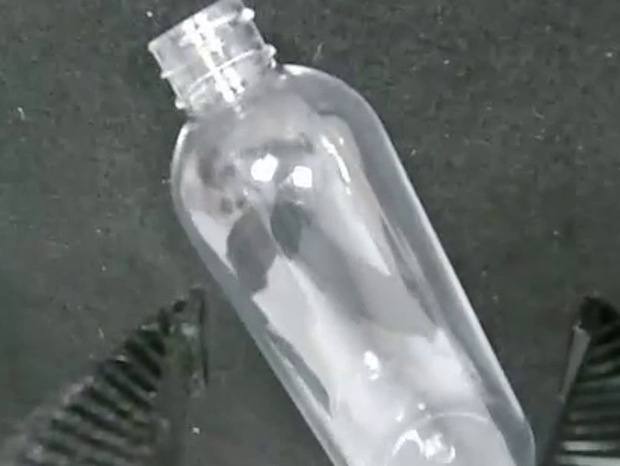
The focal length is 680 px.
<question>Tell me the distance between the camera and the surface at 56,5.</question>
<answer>~5.2 inches</answer>
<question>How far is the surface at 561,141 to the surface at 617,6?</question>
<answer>~1.1 inches</answer>
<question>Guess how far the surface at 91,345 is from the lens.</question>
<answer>~6.8 inches</answer>
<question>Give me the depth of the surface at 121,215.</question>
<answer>~6.1 inches</answer>
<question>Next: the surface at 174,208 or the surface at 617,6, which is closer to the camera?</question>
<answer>The surface at 617,6</answer>
